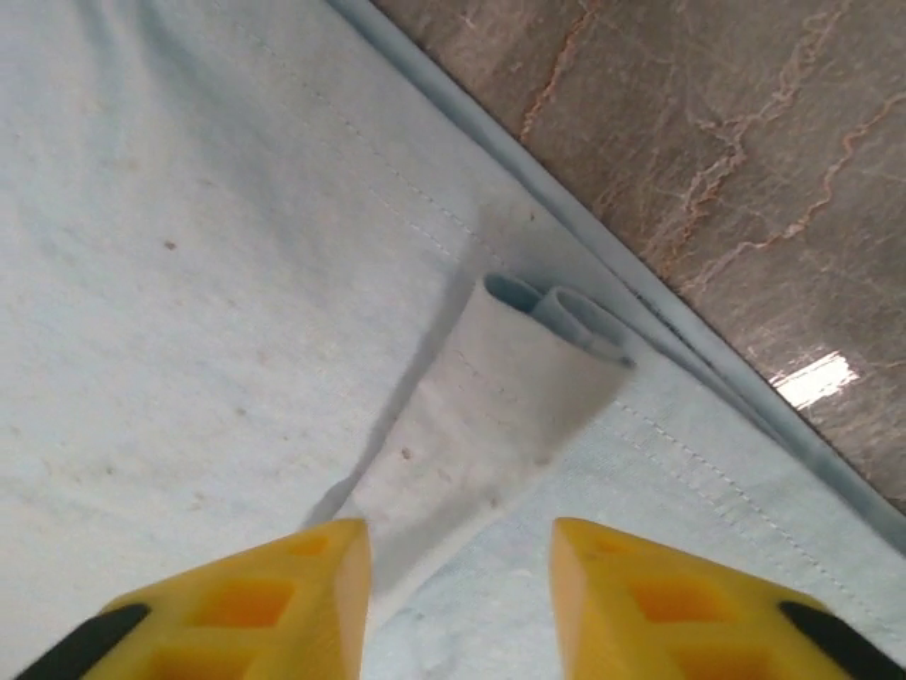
How close are the fingertips to the cloth at (252, 233), distance-wise (cm)?
7.9 cm
